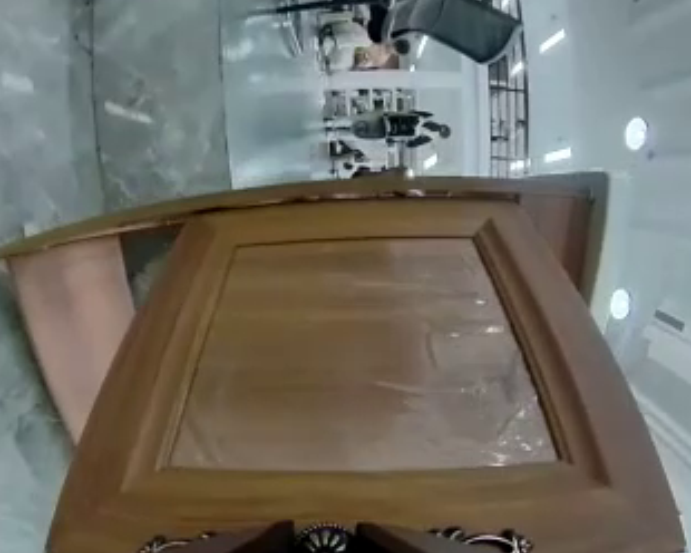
range to the surface at (199, 81) (cm)	64
sensor-to-surface at (74, 150) distance (cm)	56
nearer of the surface at (141, 134) and the surface at (366, 61)	surface at (141, 134)
the surface at (134, 183) depth estimate (cm)	66
